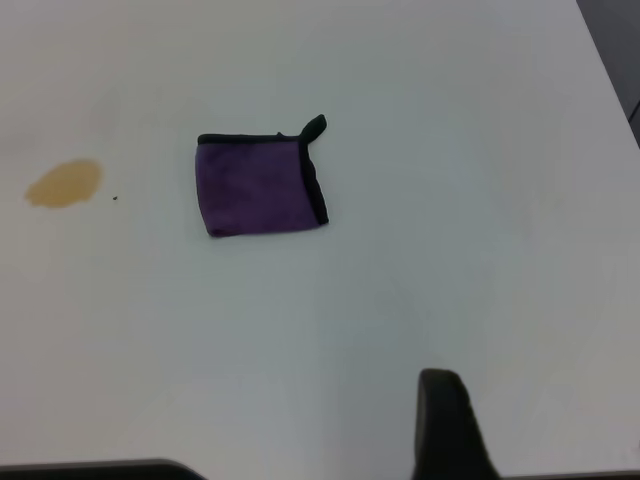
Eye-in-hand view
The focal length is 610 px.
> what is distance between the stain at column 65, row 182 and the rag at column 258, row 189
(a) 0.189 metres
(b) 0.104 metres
a
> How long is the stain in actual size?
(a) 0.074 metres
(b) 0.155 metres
a
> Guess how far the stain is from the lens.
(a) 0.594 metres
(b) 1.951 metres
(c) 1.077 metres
a
